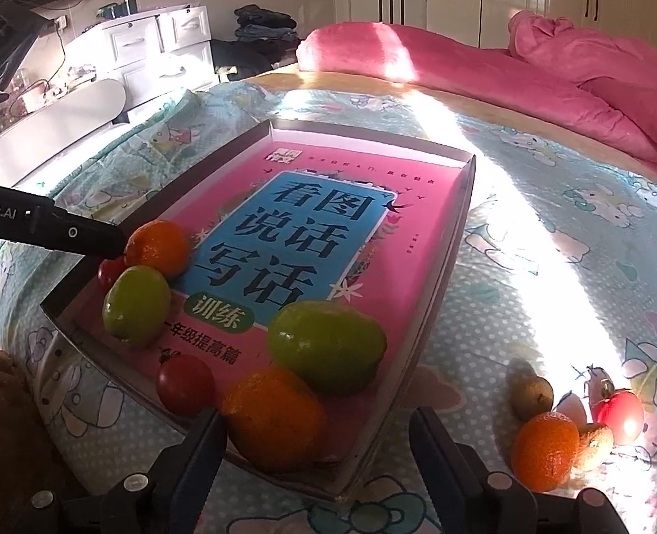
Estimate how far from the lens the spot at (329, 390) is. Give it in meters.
Its depth is about 0.140 meters.
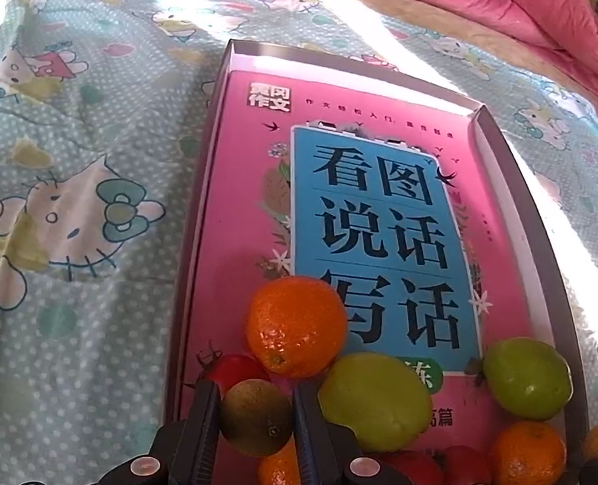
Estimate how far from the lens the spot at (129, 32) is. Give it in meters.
Its depth is about 0.287 meters.
